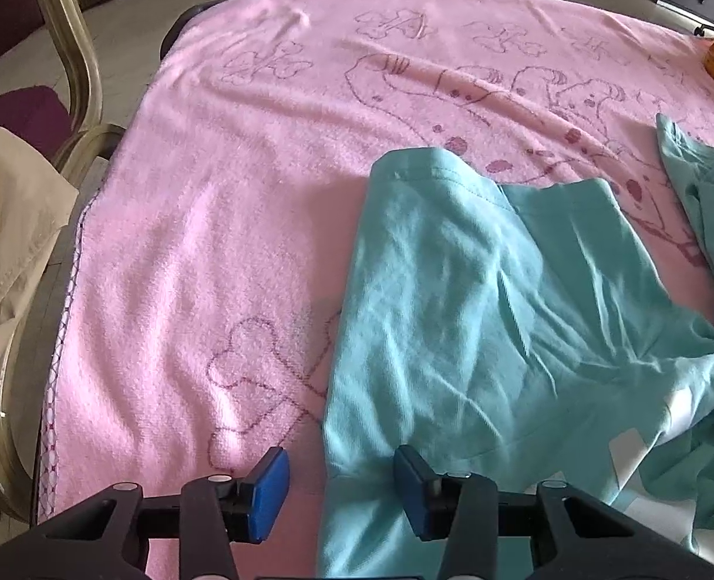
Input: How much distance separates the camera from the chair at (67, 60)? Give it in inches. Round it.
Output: Roughly 11 inches from the viewpoint.
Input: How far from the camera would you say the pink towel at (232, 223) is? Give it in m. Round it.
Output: Somewhere near 0.22 meters.
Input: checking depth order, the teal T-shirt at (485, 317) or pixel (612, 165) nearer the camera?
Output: The teal T-shirt at (485, 317) is closer.
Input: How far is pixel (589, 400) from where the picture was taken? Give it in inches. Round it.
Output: 6 inches.
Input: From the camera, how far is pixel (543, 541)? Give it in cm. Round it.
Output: Around 7 centimeters.
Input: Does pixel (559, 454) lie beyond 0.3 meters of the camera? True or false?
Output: false
